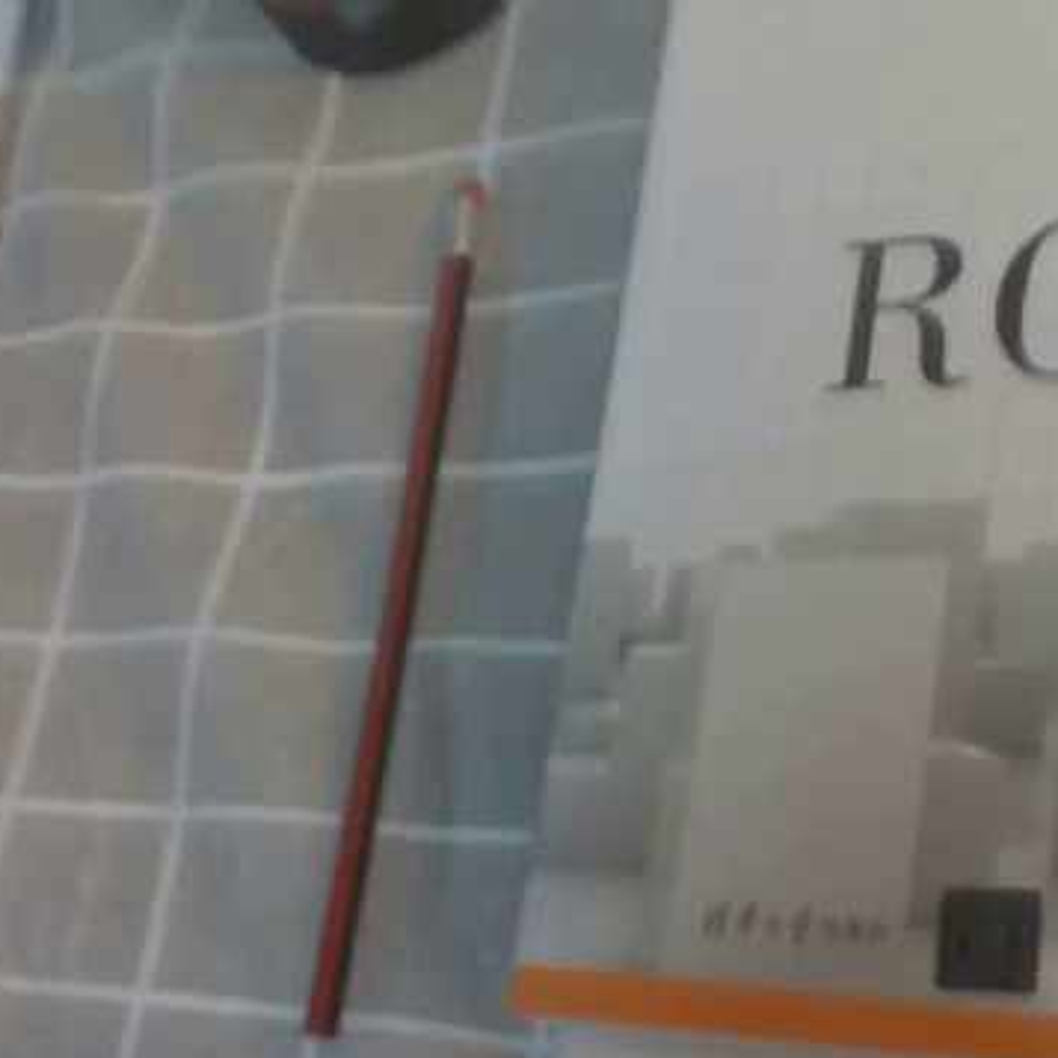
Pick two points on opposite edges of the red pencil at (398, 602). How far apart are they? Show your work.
Real size ≈ 19.0 cm
Endpoints: (320, 1037), (474, 179)
Size in pixels = sqrt((474 - 320)^2 + (1037 - 179)^2) = 872 px
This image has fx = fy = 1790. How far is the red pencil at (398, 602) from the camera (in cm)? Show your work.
Depth = focal length * real size / size in pixels = 1790 * 19.0 / 872 = 39.0 cm
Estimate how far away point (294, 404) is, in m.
0.401
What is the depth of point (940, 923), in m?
0.262
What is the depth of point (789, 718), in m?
0.282
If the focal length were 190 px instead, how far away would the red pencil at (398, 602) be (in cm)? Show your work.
Depth = focal length * real size / size in pixels = 190 * 19.0 / 872 = 4.1 cm
